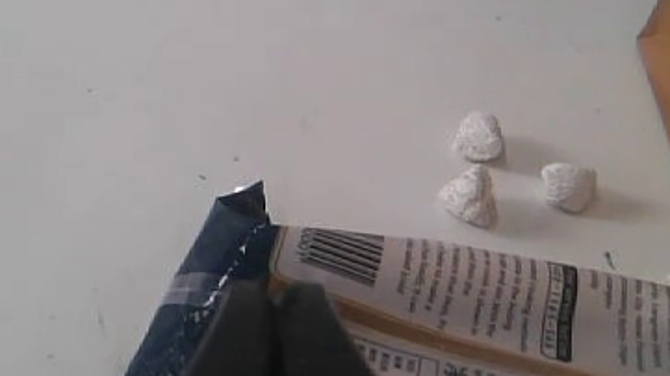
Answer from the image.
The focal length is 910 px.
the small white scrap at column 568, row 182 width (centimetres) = 1.6
